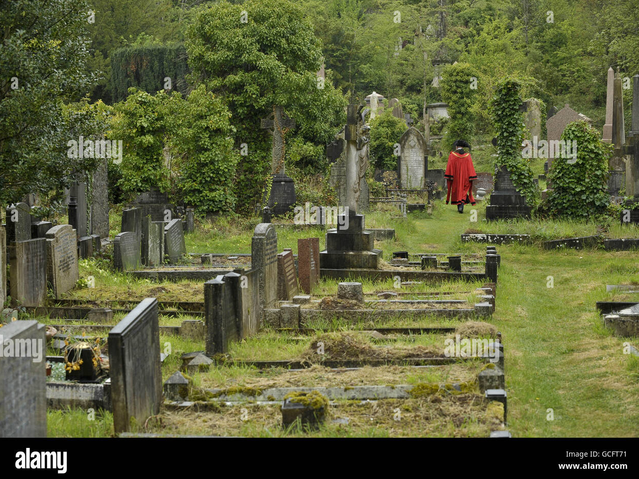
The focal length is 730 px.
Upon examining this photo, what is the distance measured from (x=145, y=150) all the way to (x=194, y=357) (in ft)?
48.1

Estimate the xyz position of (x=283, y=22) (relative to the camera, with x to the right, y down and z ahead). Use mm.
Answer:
(-1362, -8181, 27340)

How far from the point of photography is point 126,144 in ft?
71.3

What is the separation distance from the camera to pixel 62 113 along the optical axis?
12193mm

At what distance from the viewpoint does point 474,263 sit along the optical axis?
15.0 metres

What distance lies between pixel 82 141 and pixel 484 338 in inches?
305

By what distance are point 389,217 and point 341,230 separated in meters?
7.59

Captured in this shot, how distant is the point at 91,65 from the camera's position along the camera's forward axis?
4345cm

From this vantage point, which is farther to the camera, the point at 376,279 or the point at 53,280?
the point at 376,279

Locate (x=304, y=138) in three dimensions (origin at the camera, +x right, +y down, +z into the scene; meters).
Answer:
(-0.59, -4.02, 28.88)

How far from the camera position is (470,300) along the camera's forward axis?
10.8 metres

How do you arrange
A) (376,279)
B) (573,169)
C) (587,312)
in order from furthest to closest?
(573,169) → (376,279) → (587,312)

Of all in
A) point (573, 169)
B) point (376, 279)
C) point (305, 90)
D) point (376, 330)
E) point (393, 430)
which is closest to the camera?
point (393, 430)

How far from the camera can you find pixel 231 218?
2273cm

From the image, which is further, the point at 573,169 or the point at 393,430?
the point at 573,169

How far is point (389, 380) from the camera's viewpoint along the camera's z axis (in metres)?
7.04

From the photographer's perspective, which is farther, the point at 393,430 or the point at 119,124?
the point at 119,124

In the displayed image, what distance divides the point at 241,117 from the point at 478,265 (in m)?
14.9

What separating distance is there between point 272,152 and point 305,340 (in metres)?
18.7

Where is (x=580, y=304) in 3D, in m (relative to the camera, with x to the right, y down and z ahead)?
(4.32, 1.08, 12.00)

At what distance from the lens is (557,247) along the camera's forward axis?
57.5 ft

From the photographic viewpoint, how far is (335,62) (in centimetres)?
5239

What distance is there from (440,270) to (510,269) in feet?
7.56
